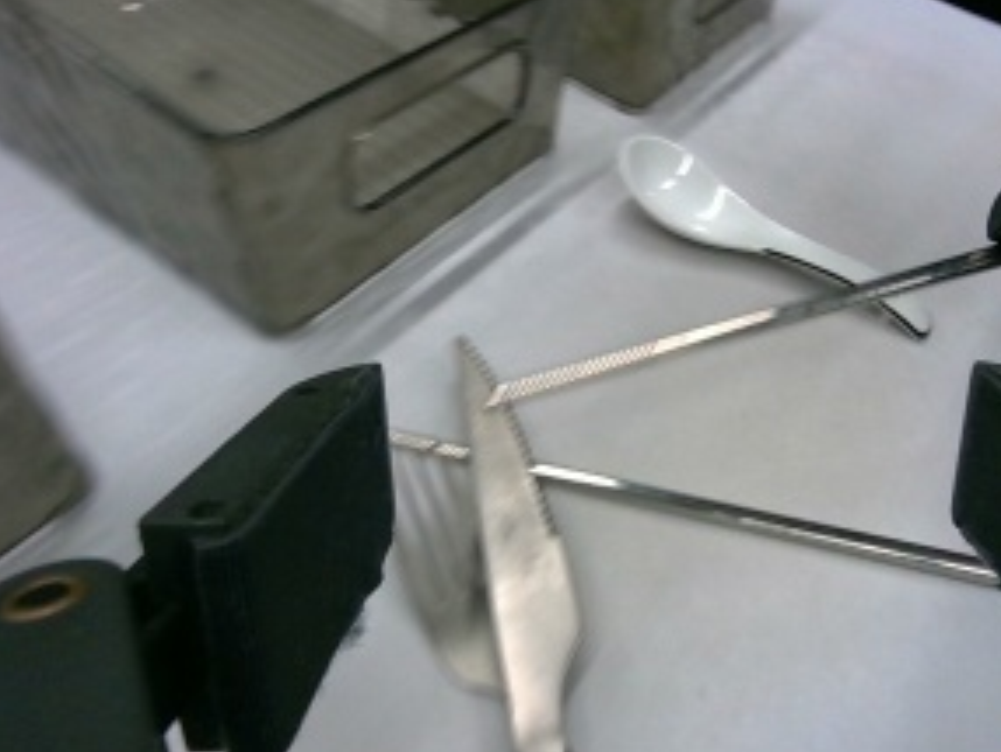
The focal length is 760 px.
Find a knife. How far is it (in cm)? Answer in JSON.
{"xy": [530, 585], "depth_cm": 19.0}
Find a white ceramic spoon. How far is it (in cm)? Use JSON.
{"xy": [680, 190], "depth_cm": 29.7}
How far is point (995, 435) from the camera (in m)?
0.09
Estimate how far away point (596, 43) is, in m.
0.34
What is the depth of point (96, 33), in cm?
31.6
